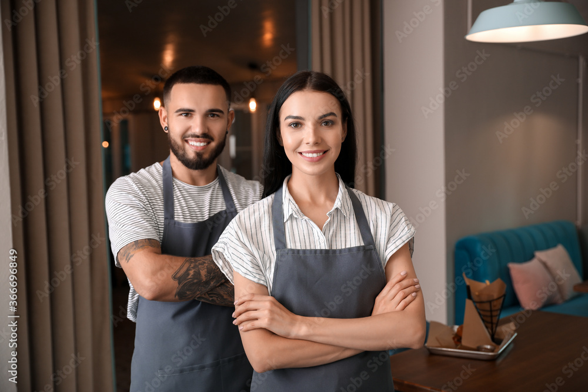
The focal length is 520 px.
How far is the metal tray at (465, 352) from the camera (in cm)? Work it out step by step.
Edge pixels: (426, 347), (517, 333)
Physical size ≈ 32.5 cm
Size in the image = √((517 − 426)² + (347 − 333)²) = 92 px
Distance = focal length × physical size ÷ size in the image = 520 × 32.5 ÷ 92 = 183.7 cm
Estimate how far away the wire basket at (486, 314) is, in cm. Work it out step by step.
Edge pixels: (503, 293), (492, 340)
Physical size ≈ 18.0 cm
Size in the image = √((503 − 492)² + (340 − 293)²) = 48 px
Distance = focal length × physical size ÷ size in the image = 520 × 18.0 ÷ 48 = 195.0 cm
